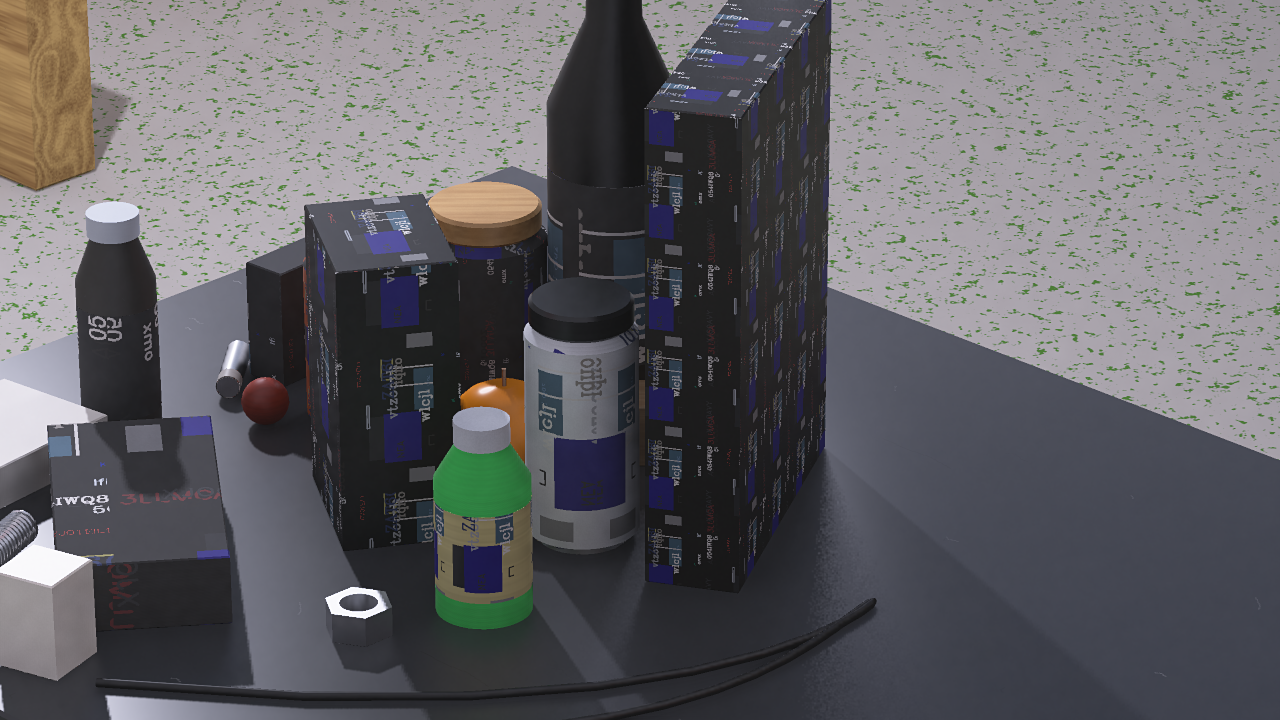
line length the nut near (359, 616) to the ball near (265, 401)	27 centimetres
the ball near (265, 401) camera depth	291 centimetres
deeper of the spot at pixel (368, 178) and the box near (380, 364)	the spot at pixel (368, 178)
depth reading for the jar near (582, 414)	274 centimetres
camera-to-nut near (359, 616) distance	268 centimetres
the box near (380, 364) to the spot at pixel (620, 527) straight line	16 centimetres
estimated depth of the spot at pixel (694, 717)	261 centimetres
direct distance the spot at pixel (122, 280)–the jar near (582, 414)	30 centimetres
